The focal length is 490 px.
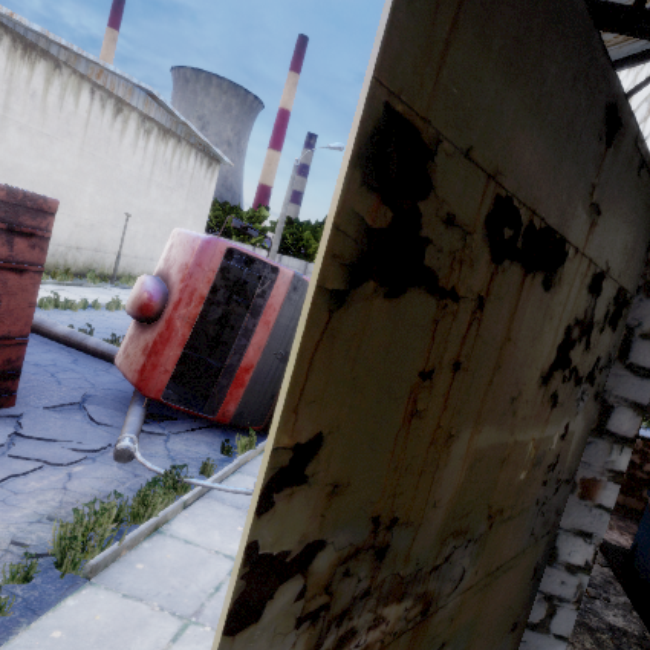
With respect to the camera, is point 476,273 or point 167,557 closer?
point 476,273

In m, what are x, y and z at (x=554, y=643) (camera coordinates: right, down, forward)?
(1.60, 2.21, 3.18)

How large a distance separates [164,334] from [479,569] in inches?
271

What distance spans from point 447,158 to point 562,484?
2.51 metres

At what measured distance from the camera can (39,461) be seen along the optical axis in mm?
6468

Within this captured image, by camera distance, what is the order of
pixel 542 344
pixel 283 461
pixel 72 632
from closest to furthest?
pixel 283 461 < pixel 542 344 < pixel 72 632

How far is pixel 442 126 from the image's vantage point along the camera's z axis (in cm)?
119

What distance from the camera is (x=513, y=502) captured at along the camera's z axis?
2326mm

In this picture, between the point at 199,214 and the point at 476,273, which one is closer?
the point at 476,273

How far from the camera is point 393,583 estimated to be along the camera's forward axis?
165 centimetres

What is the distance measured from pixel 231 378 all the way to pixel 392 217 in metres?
7.63

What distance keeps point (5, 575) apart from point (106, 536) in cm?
77

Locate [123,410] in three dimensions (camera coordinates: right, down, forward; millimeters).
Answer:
(-3368, 1468, 8810)

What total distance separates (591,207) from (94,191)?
78.6 feet

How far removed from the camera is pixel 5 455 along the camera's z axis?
6.47 meters

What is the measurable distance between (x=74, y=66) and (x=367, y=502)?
23222 mm

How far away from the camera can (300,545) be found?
48.7 inches

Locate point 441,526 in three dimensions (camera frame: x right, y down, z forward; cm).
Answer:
(45, 77, 180)

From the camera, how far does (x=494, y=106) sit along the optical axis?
132 centimetres

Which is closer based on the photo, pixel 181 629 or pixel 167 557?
pixel 181 629

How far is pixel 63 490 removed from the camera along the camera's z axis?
19.6ft

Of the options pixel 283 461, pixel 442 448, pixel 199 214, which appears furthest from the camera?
pixel 199 214

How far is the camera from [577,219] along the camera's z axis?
1954 mm
